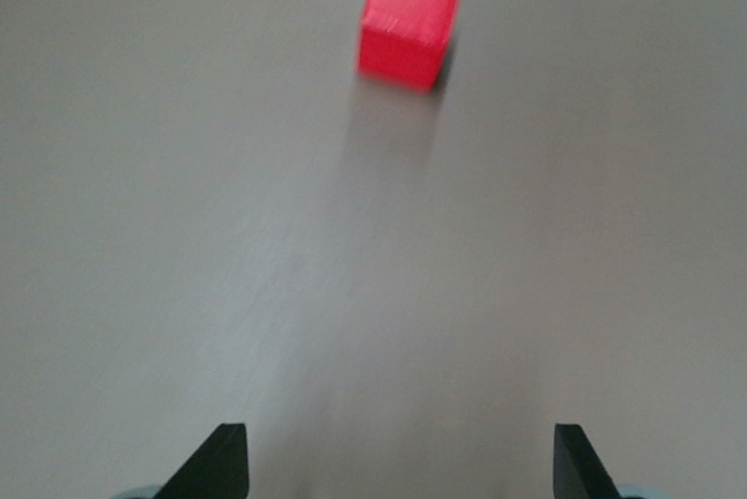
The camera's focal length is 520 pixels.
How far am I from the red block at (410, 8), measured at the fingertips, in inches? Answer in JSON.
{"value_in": 8.9}
